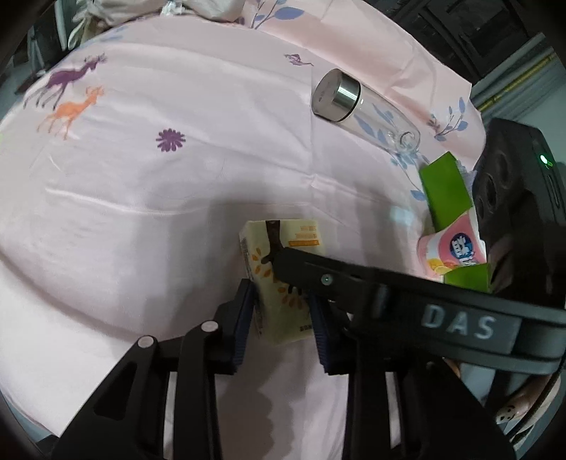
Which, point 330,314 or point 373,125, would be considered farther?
point 373,125

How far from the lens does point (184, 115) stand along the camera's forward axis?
6.07 inches

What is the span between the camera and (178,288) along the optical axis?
4.36 inches

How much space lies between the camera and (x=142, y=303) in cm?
9.8

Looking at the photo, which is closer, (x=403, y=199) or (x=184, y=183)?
(x=184, y=183)

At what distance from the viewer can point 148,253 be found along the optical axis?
110mm

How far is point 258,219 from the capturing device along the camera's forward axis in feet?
0.49

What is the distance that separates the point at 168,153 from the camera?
13.7 centimetres

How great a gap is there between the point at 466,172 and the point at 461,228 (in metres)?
0.12

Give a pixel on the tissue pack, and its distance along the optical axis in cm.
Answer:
[273,306], 11.1 cm

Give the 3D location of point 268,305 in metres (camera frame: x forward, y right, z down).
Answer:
(0.111, -0.008, 0.039)

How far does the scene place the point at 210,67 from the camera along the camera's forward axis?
189 mm

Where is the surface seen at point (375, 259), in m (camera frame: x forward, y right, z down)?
(0.185, 0.083, 0.025)

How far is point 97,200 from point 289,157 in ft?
0.52

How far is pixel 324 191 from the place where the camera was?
187 millimetres

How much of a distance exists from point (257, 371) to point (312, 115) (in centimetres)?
25.5

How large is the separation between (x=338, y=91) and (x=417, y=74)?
1.440ft

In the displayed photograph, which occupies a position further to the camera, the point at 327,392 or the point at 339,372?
the point at 327,392
